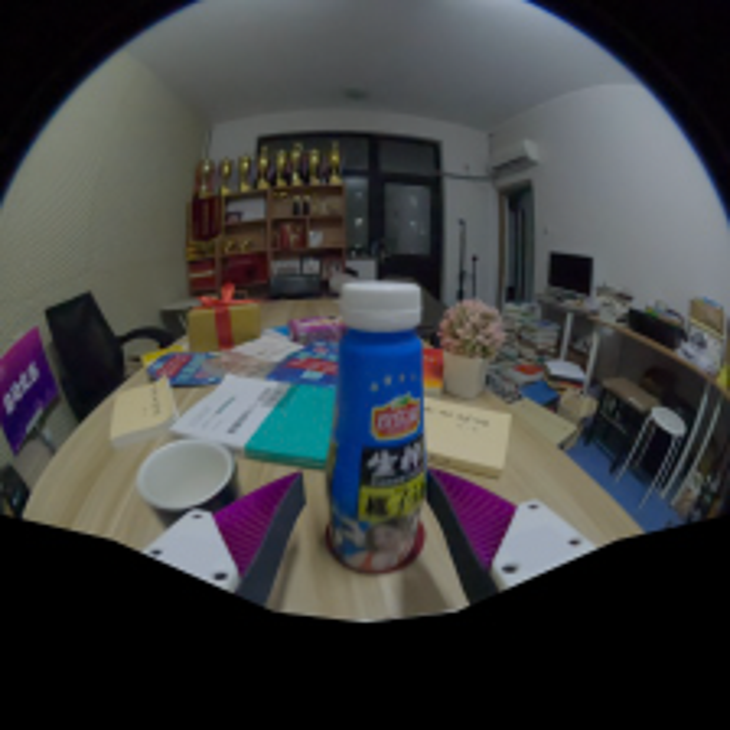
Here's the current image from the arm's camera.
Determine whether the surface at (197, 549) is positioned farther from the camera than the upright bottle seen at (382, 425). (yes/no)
no

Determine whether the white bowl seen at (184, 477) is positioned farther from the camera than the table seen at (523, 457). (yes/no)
no

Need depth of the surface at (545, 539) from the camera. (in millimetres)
Looks like 67 millimetres.

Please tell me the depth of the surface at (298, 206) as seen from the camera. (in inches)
It's roughly 109.1 inches from the lens.

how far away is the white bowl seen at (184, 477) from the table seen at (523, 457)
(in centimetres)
Best guess: 38.2 centimetres.

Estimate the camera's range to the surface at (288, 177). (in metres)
Looks like 2.664 metres.

